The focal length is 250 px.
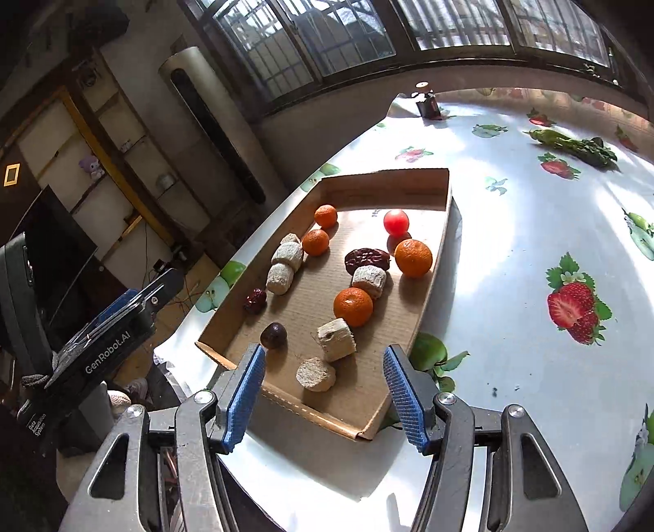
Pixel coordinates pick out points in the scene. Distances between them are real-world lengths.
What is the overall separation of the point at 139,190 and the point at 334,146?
1.48 meters

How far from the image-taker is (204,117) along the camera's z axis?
4.478 ft

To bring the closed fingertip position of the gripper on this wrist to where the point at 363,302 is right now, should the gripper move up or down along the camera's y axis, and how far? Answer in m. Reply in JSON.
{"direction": "up", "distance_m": 0.021}

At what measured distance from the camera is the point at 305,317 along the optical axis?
250mm

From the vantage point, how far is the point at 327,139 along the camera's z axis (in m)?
1.54

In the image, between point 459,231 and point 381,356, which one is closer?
point 381,356

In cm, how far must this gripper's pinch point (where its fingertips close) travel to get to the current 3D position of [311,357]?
9.3

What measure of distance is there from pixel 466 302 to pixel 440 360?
56 mm

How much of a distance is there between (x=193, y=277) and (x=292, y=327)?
1572 mm

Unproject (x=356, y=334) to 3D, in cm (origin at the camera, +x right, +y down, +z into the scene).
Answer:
(2.8, 4.5, 21.2)

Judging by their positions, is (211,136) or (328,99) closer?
(328,99)

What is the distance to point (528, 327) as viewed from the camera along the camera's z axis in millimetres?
145

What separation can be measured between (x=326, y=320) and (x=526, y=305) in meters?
0.18

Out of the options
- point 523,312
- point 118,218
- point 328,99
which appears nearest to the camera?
point 523,312

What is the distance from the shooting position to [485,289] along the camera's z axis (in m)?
0.18

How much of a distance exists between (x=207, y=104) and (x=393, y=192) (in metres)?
1.77

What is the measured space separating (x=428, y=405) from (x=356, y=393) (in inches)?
4.52

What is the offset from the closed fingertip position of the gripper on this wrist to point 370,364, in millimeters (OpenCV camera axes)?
(36, 28, 60)

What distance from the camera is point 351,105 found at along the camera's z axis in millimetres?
1231

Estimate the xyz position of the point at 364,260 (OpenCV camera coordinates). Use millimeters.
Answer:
(39, -21, 232)

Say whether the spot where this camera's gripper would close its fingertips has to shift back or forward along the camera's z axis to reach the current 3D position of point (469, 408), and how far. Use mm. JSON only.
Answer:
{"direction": "back", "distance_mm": 61}

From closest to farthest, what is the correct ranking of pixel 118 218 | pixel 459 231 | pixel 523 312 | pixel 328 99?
pixel 523 312 → pixel 459 231 → pixel 328 99 → pixel 118 218

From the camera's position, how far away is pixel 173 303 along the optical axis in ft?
4.82

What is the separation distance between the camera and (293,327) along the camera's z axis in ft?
0.81

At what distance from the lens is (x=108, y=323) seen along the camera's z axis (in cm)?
9.8

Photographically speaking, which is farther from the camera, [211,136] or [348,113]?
[211,136]

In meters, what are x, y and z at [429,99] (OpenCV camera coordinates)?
(0.266, -0.457, 0.461)
